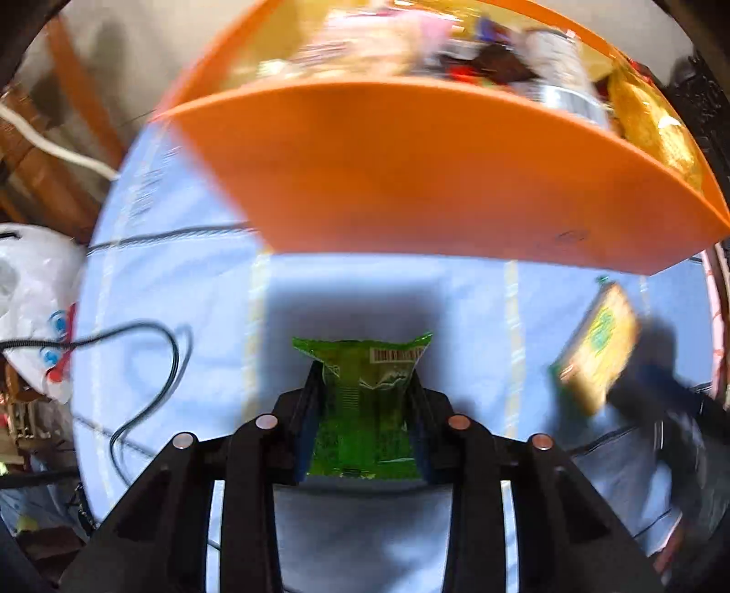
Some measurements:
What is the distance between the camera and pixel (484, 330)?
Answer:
Relative to the camera, pixel (484, 330) sits at a depth of 0.148 meters.
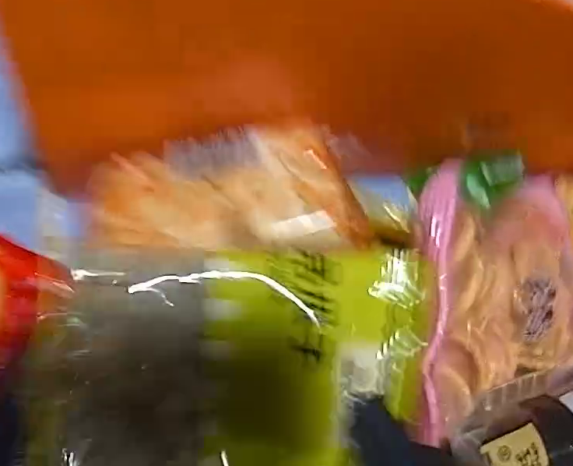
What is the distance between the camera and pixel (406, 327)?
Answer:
Relative to the camera, pixel (406, 327) sits at a depth of 0.117 meters.
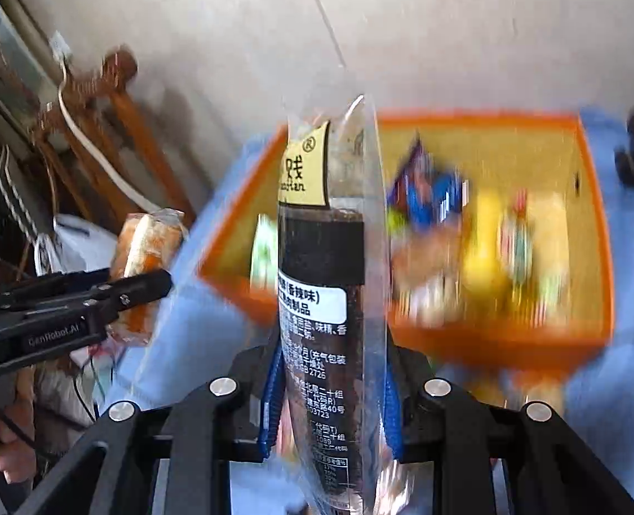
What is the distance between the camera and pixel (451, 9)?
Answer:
Relative to the camera, pixel (451, 9) sits at a depth of 0.292 meters.
